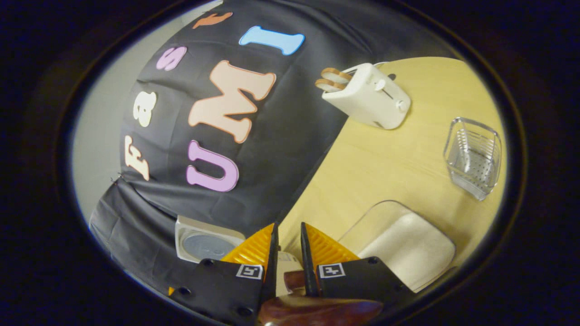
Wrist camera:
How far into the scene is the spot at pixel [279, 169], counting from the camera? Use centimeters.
68.3
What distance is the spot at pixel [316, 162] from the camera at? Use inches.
27.0
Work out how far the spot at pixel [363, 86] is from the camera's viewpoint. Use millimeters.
230
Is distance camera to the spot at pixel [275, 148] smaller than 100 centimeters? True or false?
true
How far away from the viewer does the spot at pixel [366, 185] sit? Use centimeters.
34.6
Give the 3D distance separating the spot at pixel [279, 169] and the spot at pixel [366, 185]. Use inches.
16.6
